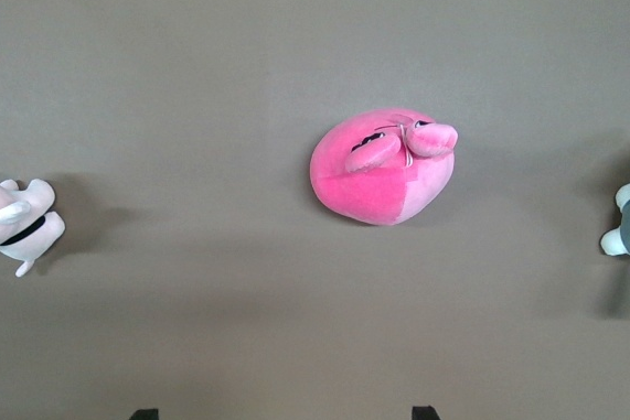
(1) State the lateral offset of the pink toy at pixel (384, 162) with respect to the gripper tips. Measure in cm.
Solution: right 9.2 cm
(2) Forward distance along the gripper's pointing direction, fingertips to the pink toy at pixel (384, 162), in cm?
Solution: approximately 33.0 cm
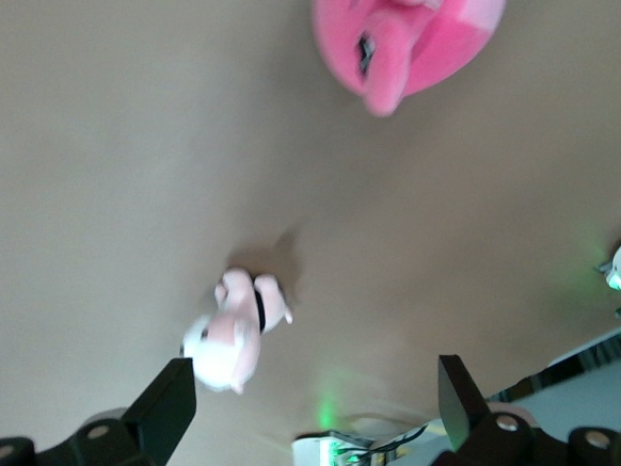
(3) State the lateral offset of the pink toy at pixel (401, 20) with respect to the gripper tips. Measure in cm.
Solution: right 4.8 cm
(4) Forward distance along the gripper's pointing direction, fingertips to the pink toy at pixel (401, 20), in cm?
Solution: approximately 11.7 cm
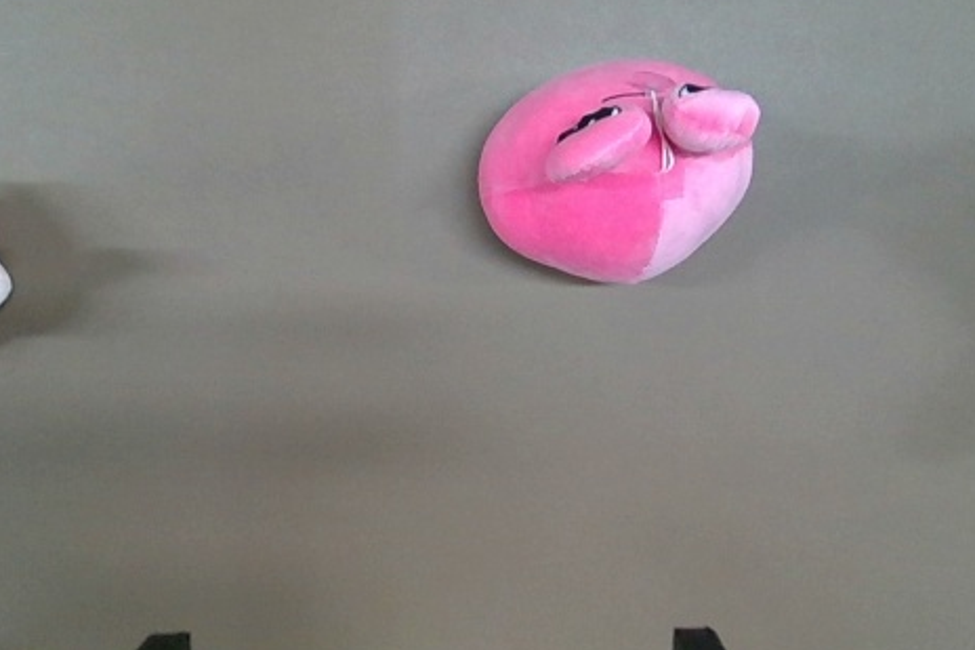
(5) State the lateral offset of the pink toy at pixel (620, 163) with respect to the gripper tips. Measure in cm.
Solution: right 9.2 cm
(6) Forward distance along the gripper's pointing direction, fingertips to the pink toy at pixel (620, 163), in cm?
Solution: approximately 32.9 cm
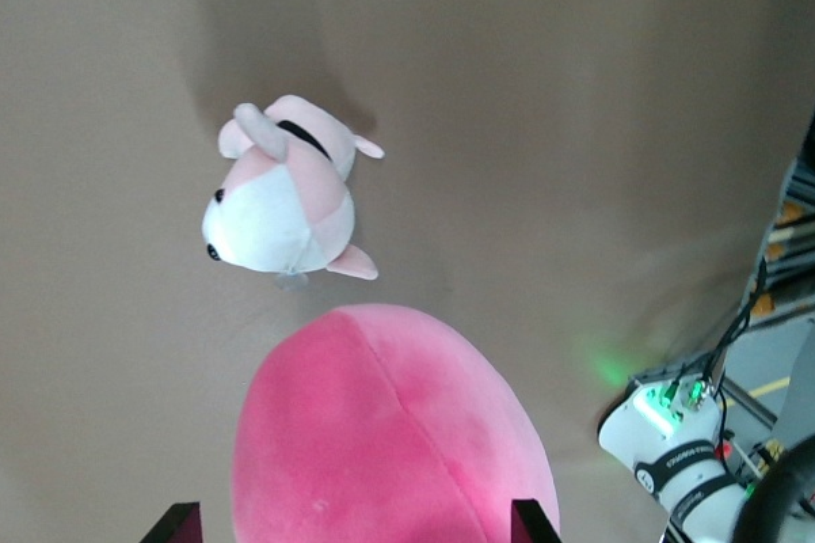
(7) State the lateral offset of the pink toy at pixel (281, 213) with respect to the gripper tips. Measure in cm.
Solution: left 6.3 cm
(8) Forward distance along the gripper's pointing direction, fingertips to the pink toy at pixel (281, 213), in cm?
Solution: approximately 21.4 cm
